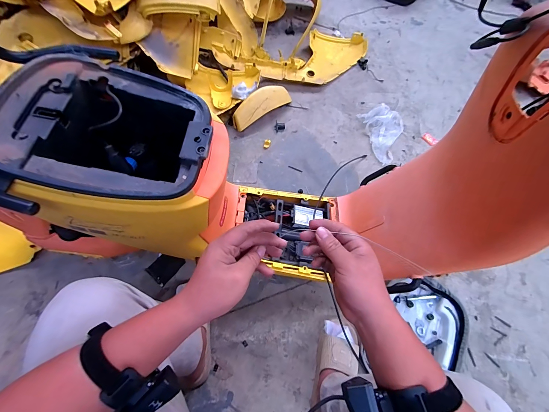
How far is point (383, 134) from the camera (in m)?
1.119
